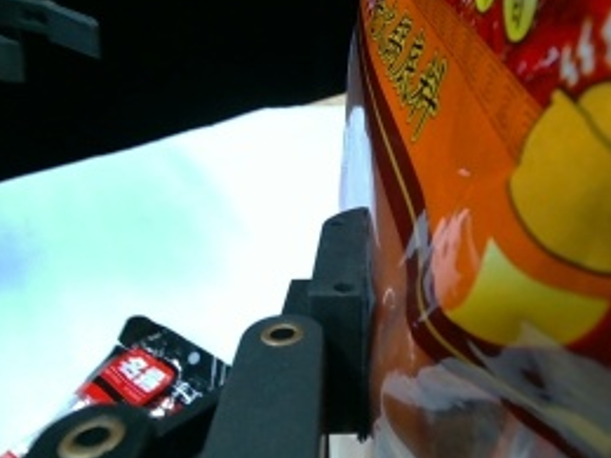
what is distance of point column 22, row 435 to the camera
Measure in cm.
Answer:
About 34.7 centimetres.
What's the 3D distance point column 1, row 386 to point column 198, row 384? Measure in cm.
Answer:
roughly 13.9 centimetres
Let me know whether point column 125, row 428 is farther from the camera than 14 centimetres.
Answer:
no
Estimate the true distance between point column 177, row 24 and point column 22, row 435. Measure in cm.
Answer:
Somewhere around 67.2 centimetres.
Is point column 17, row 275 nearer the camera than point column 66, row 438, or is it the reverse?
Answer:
Point column 66, row 438, I think.
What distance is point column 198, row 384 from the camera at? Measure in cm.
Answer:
Close to 34.8 centimetres.
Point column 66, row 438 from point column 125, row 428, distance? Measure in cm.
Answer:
roughly 0.7 centimetres
